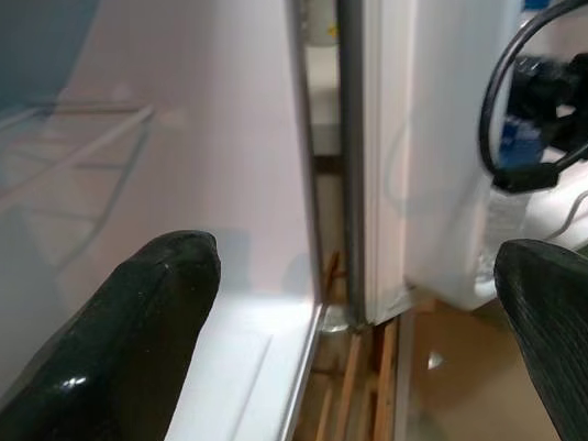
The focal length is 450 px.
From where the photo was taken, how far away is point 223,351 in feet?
1.185

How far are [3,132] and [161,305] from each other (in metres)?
0.309

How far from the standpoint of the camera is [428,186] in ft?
1.030

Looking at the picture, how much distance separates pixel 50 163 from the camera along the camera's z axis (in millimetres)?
323

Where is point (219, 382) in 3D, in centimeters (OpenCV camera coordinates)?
(-5.5, 11.9, 33.8)

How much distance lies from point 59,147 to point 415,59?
0.255 meters

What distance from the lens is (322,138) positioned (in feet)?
1.046

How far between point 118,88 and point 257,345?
21.9 centimetres

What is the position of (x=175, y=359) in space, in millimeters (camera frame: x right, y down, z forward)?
(-20, 24, 79)

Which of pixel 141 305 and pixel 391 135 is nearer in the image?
pixel 141 305

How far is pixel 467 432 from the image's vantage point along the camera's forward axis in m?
0.909

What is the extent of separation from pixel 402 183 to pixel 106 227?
25.2 cm

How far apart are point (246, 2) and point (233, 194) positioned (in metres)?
0.140

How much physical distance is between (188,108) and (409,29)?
156 mm

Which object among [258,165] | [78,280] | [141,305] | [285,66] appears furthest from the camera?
[78,280]

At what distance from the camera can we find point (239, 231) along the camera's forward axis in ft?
1.218

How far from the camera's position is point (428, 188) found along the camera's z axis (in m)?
0.315

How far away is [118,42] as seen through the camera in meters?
0.297

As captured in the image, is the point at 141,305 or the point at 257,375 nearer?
the point at 141,305

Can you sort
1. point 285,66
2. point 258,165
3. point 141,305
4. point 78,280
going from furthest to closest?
point 78,280
point 258,165
point 285,66
point 141,305

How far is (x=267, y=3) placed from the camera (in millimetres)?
264

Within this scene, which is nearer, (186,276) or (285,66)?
(186,276)

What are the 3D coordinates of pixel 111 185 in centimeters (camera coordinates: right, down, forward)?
(-14.5, -2.8, 36.7)
